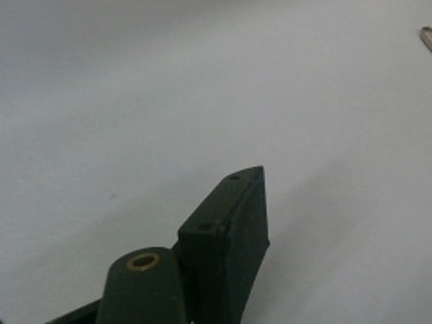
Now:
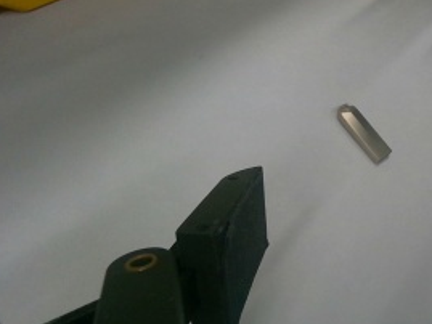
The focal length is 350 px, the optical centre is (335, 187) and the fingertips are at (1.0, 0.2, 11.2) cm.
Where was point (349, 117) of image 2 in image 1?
[430, 35]
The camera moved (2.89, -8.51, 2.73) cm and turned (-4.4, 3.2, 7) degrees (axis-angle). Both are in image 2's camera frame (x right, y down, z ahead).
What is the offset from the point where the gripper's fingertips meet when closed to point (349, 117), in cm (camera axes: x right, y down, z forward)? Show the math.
Same point in image 1: (430, 35)
Lens distortion: small
Without the rotation = (430, 35) rotated by (4.4, -3.2, -7) degrees = (391, -6)
Shift in y = -6 - 117 = -123 px
Pixels from centre = -6 - 187 = -193 px
Depth = (focal length · move down - pixels from centre · move ahead) / shift = (350 · (-8.51) - (-193) · 2.73) / (-123) = (-2978.5 - (-526.89)) / (-123) = -2451.61 / (-123) = 19.9 cm
Right of the camera = (x - centre x) · depth / focal length = (349 - 335) · 19.9 / 350 = 0.8 cm
Down from the camera = (y - centre y) · depth / focal length = (117 - 187) · 19.9 / 350 = -4.0 cm
Offset = (right, down, depth) - fingertips = (0.8, -4.0, 19.9) - (1.0, 0.2, 11.2) = (-0.2, -4.2, 8.7) cm
Between the fingers? no
